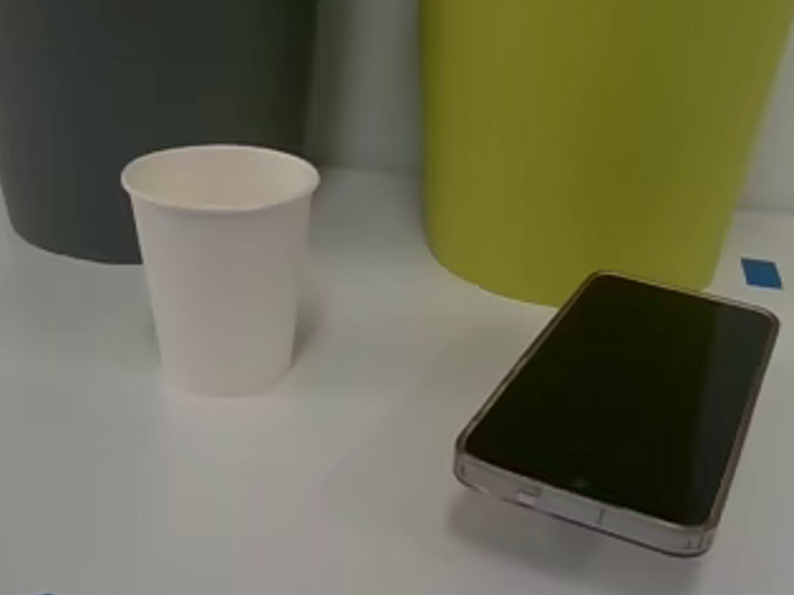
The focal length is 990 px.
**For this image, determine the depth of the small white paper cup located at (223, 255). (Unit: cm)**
Approximately 35 cm.

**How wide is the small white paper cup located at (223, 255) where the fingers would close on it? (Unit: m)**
Approximately 0.06 m.

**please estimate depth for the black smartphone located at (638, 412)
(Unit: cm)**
Approximately 32 cm.

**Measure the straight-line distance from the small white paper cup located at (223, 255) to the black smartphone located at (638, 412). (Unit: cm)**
Approximately 15 cm.

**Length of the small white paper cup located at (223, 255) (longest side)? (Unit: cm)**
Approximately 10 cm.

